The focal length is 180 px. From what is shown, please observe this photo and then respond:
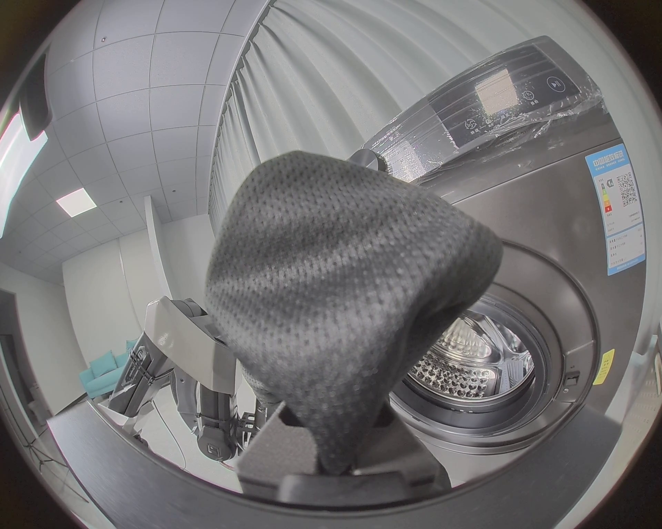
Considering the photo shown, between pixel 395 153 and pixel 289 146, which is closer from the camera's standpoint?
pixel 395 153

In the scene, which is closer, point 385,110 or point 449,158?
point 449,158

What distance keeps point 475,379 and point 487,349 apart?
0.321 ft

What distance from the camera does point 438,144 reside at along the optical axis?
143 millimetres

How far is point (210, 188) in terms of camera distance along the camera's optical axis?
2.925 m

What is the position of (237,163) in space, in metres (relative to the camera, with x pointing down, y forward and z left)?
(-1.029, 1.562, 0.962)

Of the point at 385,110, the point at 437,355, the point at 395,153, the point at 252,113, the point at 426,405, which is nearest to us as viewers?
the point at 395,153

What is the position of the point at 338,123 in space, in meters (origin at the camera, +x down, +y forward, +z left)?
(-0.646, 0.696, -0.031)

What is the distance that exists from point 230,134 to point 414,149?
90.58 inches

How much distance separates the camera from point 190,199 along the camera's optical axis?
9.277 feet

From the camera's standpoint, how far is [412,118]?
156 mm

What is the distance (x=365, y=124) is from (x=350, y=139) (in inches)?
3.70

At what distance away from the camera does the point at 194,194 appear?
2.801m

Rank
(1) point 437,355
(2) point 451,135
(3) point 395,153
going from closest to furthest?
(2) point 451,135
(3) point 395,153
(1) point 437,355

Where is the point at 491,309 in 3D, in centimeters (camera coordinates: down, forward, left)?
(5.2, 15.9, -18.2)

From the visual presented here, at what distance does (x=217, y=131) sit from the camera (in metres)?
1.810

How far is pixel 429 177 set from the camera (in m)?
0.161

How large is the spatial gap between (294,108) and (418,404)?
1.372m

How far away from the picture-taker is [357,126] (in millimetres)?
690

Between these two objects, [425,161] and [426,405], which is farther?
[426,405]

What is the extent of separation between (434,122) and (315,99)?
88.8cm

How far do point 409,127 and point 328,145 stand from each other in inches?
30.18

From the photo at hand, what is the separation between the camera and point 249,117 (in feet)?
3.875
